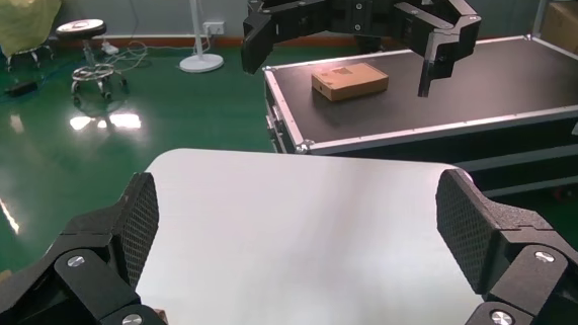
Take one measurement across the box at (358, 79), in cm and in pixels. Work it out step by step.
Real size: about 28.8 cm
Edge pixels: (314, 89), (385, 73)
Size in pixels = sqrt((385 - 314)^2 + (89 - 73)^2) = 73 px
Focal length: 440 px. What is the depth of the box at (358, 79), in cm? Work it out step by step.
Depth = focal length * real size / size in pixels = 440 * 28.8 / 73 = 173.6 cm
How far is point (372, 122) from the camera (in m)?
1.507
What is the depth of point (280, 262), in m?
0.624
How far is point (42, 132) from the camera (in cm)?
274.8
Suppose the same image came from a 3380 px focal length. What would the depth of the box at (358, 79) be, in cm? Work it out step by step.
Depth = focal length * real size / size in pixels = 3380 * 28.8 / 73 = 1333.5 cm
